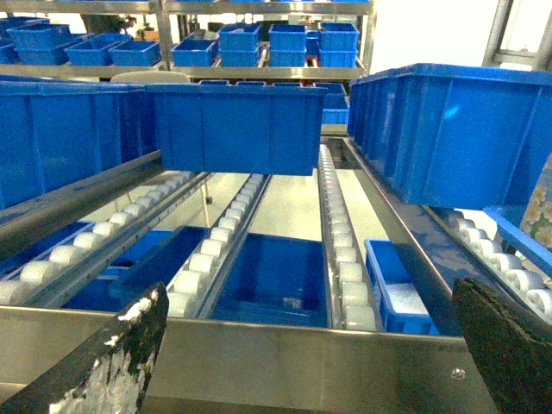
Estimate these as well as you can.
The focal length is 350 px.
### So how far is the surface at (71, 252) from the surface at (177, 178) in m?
0.339 m.

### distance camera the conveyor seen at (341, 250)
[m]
0.378 m.

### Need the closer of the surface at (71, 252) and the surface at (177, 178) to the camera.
The surface at (71, 252).

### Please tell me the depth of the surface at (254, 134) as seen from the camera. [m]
0.677 m.

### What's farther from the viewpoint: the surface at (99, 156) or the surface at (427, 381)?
The surface at (99, 156).

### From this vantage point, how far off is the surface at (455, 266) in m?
0.297 m.

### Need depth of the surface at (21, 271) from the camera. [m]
0.333 m.

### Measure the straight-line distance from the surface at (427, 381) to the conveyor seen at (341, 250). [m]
0.178 m.

